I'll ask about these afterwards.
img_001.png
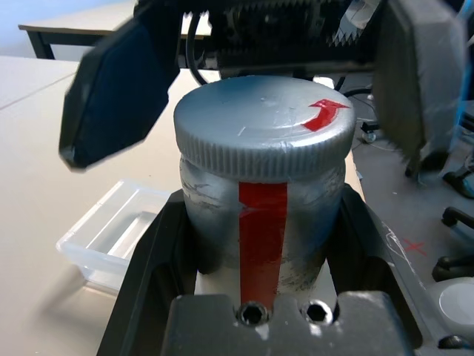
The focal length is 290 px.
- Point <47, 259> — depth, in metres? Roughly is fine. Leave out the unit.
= 0.26
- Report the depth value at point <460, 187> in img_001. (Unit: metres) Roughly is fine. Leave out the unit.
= 1.55
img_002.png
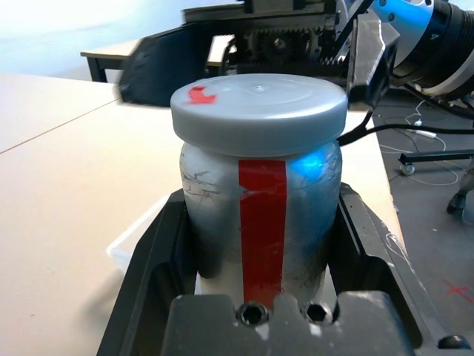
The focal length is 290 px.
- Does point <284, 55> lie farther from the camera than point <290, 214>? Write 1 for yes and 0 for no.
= 1
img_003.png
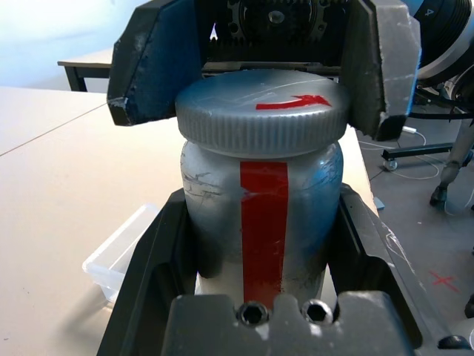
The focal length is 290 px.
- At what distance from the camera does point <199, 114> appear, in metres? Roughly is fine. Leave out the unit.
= 0.07
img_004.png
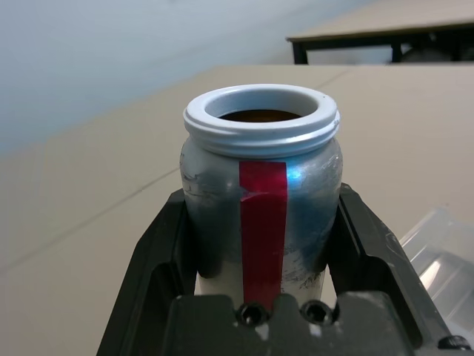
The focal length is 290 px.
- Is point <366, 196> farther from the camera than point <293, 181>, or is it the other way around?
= point <366, 196>
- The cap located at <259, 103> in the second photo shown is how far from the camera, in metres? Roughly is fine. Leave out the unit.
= 0.08
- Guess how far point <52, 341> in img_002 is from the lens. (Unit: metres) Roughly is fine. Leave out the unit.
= 0.22
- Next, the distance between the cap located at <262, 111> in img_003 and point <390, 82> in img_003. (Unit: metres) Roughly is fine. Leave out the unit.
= 0.03
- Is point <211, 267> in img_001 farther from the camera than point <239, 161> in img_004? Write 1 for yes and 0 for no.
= 1
